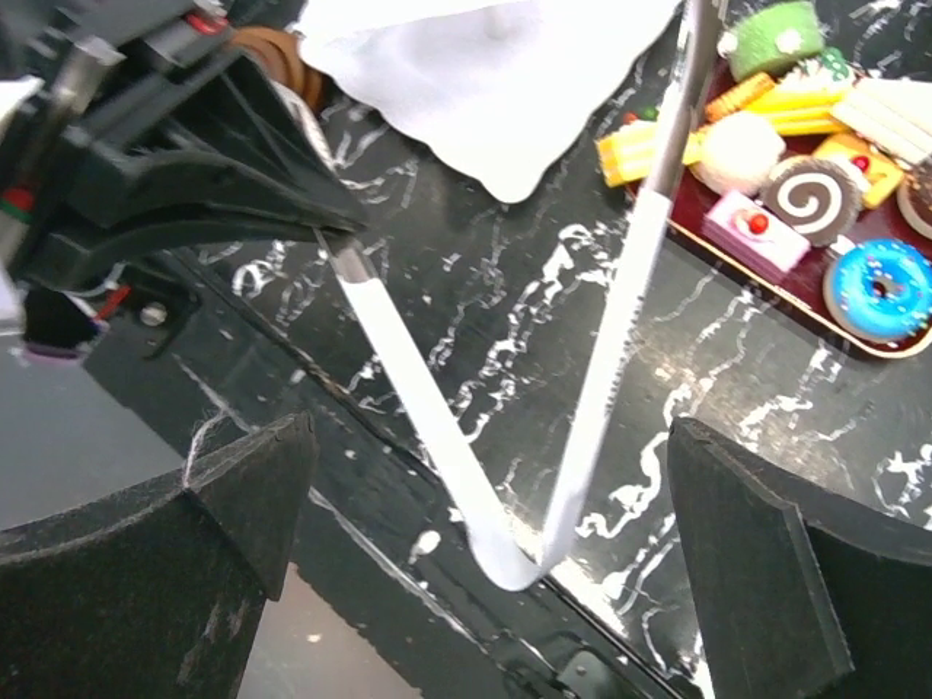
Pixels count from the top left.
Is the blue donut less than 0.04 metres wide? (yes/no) No.
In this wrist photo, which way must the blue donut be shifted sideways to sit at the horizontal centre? Left.
